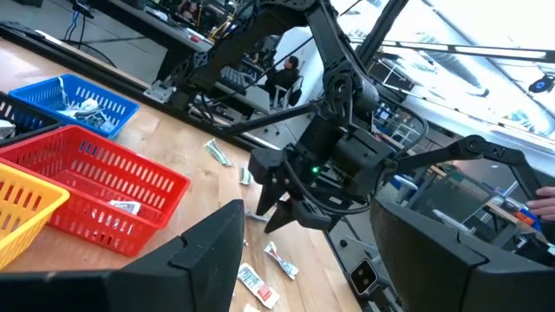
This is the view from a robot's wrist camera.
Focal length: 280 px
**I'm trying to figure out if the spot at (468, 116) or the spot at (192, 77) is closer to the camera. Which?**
The spot at (192, 77).

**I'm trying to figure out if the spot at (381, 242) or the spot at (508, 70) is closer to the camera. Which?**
The spot at (381, 242).

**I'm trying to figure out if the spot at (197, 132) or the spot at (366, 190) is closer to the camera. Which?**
The spot at (366, 190).

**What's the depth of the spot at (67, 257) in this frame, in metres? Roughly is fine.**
About 0.25 metres.

